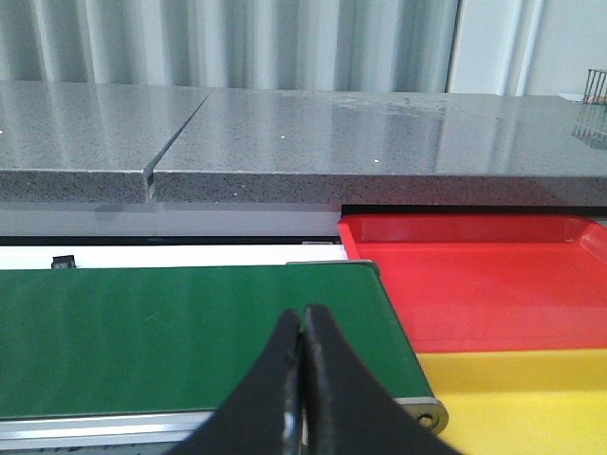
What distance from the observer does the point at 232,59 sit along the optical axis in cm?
111.4

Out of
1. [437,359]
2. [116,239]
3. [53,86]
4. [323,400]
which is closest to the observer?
[323,400]

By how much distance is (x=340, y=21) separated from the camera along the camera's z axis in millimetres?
1049

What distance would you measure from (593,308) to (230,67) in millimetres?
912

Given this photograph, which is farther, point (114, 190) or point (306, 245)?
point (306, 245)

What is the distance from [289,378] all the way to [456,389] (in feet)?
1.01

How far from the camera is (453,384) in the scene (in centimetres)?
34.8

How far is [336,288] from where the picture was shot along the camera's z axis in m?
0.36

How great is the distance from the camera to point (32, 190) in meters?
0.51

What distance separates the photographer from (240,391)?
77 mm

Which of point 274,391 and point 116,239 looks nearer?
point 274,391

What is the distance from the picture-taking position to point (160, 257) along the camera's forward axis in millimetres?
533

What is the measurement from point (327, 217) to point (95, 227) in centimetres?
27.3

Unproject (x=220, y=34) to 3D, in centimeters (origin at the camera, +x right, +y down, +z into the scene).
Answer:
(-18.3, -41.4, 107.0)

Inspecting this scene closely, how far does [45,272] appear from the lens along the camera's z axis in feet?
1.20

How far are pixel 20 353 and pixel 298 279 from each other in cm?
19.0

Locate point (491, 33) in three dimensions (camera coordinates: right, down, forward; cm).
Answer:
(43.6, -41.8, 107.6)

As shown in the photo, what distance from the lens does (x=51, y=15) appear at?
3.438ft

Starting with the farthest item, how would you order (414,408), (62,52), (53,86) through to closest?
(62,52) > (53,86) > (414,408)

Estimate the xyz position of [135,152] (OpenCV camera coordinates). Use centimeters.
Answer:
(-20.3, -7.9, 57.5)

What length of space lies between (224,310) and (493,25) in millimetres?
1018

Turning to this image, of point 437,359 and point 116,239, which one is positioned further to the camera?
point 116,239

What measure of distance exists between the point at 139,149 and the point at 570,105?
2.979ft
